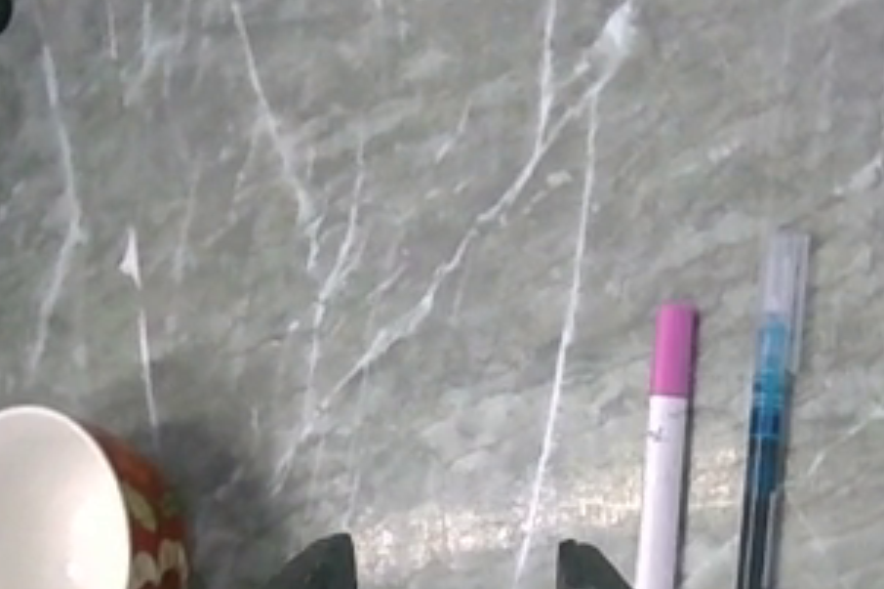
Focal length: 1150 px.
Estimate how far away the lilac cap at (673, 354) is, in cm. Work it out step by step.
Real size ≈ 3.0 cm
Edges: (671, 393), (676, 303)
Size in pixels = √((676 - 671)² + (393 - 303)²) = 90 px
Depth = focal length · real size / size in pixels = 1150 · 3.0 / 90 = 38.3 cm
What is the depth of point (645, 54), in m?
0.40
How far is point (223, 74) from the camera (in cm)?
48.5
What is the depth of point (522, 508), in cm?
40.3
